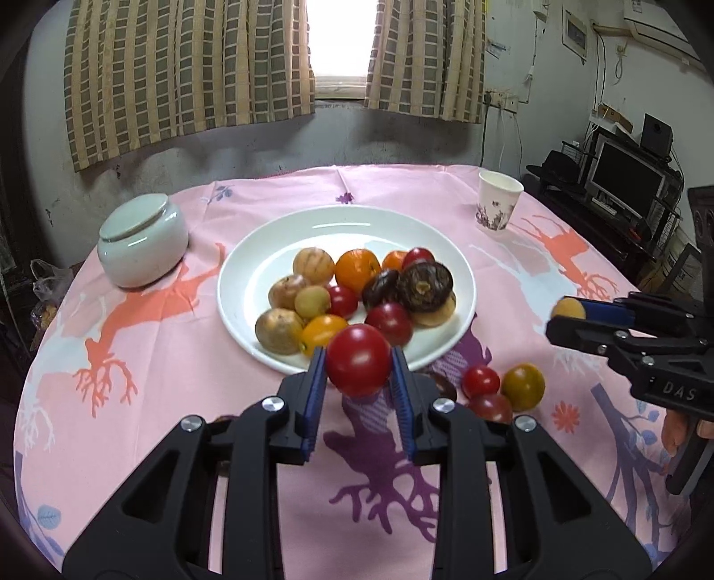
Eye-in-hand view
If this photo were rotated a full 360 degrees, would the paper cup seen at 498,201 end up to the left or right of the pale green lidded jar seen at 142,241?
right
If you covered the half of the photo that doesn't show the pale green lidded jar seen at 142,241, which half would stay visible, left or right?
left
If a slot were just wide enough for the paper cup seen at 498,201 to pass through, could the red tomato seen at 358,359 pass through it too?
yes
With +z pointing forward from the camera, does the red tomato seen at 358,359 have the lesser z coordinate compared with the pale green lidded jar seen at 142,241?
yes
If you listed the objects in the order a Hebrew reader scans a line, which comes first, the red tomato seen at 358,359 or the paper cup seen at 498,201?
the paper cup
